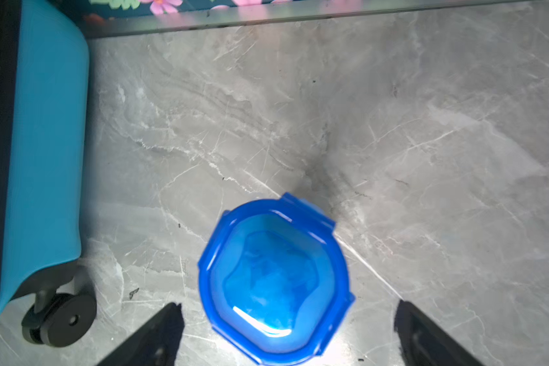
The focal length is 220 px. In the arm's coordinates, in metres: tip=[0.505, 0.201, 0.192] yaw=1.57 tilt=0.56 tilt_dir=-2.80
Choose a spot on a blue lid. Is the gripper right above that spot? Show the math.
Blue lid: pixel (276, 295)
Spot straight below the gripper: (293, 291)
Error right in the picture ≈ -0.009 m
Error up in the picture ≈ -0.003 m
Picture right, in the arm's axes = (cos(yaw), sin(yaw)) = (cos(1.57), sin(1.57)) = (0.001, 1.000)
Picture up, in the arm's axes = (-sin(yaw), cos(yaw)) = (-1.000, 0.001)
Move = error right · picture right + error up · picture up = -0.009 · (0.001, 1.000) + (-0.003) · (-1.000, 0.001) = (0.003, -0.009) m
Goal = tip + move = (0.505, 0.201) + (0.003, -0.009) = (0.508, 0.192) m
Distance to move = √(0.003² + (-0.009)²) = 0.009 m
Lined up (within 0.02 m)? 0.009 < 0.02, so yes
